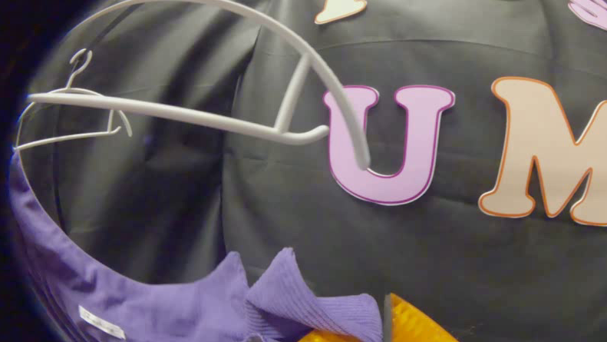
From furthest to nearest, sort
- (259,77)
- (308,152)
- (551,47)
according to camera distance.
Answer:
(259,77)
(308,152)
(551,47)

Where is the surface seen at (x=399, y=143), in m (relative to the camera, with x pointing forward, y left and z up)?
(0.452, -0.185, 0.065)

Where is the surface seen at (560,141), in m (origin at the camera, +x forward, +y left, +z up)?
(0.239, -0.417, 0.077)

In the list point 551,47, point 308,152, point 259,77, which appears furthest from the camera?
point 259,77

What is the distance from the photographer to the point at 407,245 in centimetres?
44.0

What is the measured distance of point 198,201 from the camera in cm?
72.4

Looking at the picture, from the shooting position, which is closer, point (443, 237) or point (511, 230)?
point (511, 230)

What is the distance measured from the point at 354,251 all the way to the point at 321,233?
0.317 ft

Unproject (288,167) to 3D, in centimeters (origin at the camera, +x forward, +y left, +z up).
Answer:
(62.5, 3.8, 1.1)

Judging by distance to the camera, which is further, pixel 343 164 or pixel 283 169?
pixel 283 169

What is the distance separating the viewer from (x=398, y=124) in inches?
17.84

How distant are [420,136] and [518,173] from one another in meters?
0.20

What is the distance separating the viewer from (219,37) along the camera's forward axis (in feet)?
2.23

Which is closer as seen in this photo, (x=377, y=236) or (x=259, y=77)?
(x=377, y=236)

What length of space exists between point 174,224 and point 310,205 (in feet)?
1.42

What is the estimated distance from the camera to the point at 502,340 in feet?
0.92

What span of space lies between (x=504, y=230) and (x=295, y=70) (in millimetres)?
666

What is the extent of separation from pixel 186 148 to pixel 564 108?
0.90 metres

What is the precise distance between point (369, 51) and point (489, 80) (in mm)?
279

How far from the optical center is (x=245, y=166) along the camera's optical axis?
2.316 ft

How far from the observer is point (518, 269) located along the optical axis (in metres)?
0.29

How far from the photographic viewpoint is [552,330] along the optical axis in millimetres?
205

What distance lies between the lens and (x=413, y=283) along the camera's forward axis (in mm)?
427
